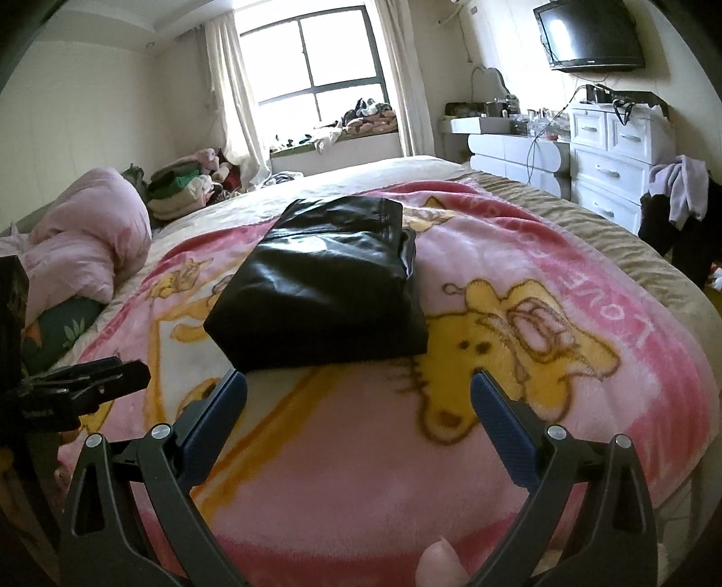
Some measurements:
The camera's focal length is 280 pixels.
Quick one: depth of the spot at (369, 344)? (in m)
Somewhere near 0.243 meters.
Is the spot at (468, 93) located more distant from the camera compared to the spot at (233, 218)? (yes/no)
Yes.
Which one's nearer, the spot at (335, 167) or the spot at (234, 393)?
The closer one is the spot at (234, 393).
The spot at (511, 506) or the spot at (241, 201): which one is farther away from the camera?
The spot at (241, 201) is more distant.
